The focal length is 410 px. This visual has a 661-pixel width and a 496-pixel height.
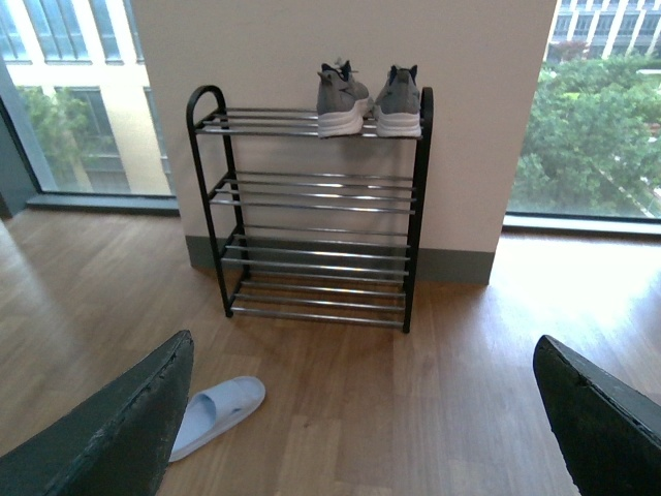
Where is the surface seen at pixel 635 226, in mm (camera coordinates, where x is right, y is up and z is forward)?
(1007, 86, 1345)

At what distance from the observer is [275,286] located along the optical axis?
1.163 metres

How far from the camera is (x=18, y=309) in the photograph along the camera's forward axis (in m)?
1.186

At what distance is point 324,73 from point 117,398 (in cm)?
72.4

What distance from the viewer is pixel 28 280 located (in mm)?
1300

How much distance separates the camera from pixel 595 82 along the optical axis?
115.7cm

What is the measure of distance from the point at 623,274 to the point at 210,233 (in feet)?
3.895

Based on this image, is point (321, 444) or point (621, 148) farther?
point (621, 148)

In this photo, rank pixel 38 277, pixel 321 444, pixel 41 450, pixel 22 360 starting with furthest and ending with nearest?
pixel 38 277 → pixel 22 360 → pixel 321 444 → pixel 41 450

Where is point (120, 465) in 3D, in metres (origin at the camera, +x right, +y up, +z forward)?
(-0.036, -0.037, 0.070)

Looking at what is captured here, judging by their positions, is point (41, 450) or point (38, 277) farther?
point (38, 277)

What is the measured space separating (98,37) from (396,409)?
1.419 meters

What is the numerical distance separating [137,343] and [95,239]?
628 mm

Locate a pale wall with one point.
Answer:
(259, 42)

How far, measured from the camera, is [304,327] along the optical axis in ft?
3.509

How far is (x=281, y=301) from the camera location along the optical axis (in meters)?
1.130

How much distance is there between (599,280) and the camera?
1185 millimetres

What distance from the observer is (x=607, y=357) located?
94.6 cm
